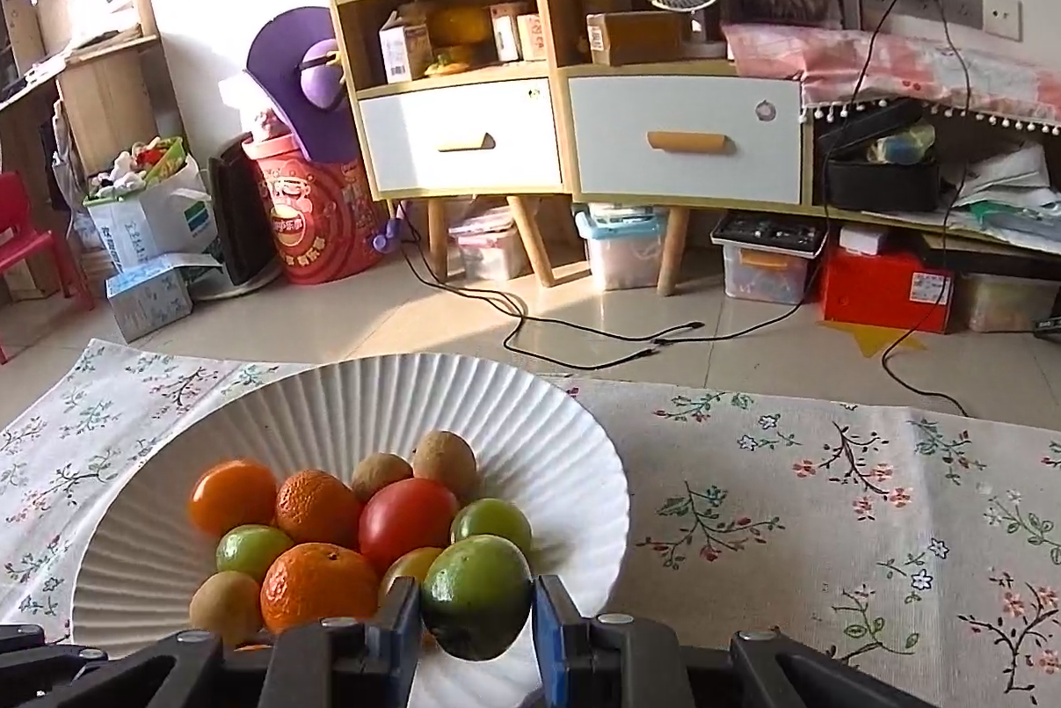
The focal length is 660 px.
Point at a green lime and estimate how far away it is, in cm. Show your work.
Position in the image: (475, 607)
Endpoints: (475, 537), (479, 661)
Apparent size = sqrt((479 - 475)^2 + (661 - 537)^2) = 124 px
Actual size ≈ 2.8 cm
Distance from the camera = focal length * actual size / apparent size = 660 * 2.8 / 124 = 14.9 cm
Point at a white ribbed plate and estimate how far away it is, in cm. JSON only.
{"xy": [550, 450], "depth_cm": 24.4}
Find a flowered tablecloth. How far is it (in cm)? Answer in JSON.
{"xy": [875, 529], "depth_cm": 21.7}
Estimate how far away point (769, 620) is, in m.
0.20
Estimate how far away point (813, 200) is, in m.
0.84
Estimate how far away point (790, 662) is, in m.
0.08
